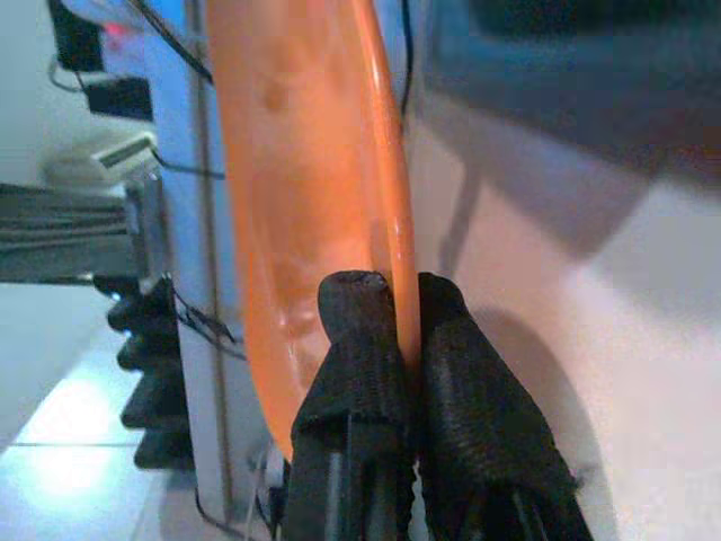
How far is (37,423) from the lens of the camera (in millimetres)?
858

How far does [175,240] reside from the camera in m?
0.47

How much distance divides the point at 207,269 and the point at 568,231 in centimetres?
42.3

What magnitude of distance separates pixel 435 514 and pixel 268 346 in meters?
0.19

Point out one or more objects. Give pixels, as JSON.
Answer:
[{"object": "orange plate", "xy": [328, 170]}]

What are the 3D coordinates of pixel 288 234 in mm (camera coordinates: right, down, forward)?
(-36, -20, 214)

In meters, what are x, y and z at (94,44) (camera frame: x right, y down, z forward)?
(-0.272, -0.236, 0.446)

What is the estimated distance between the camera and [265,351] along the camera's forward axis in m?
0.24

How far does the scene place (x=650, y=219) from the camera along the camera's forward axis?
0.11 m

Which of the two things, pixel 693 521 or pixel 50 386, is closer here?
pixel 693 521

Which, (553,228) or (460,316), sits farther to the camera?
(553,228)

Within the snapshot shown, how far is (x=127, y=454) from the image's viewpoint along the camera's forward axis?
32.28 inches

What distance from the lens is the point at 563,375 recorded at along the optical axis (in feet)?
0.49

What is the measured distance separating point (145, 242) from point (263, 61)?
0.30 meters

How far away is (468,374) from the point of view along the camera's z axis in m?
0.07

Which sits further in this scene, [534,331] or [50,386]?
[50,386]

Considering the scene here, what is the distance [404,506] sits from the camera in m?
0.06

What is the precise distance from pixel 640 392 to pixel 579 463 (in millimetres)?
39
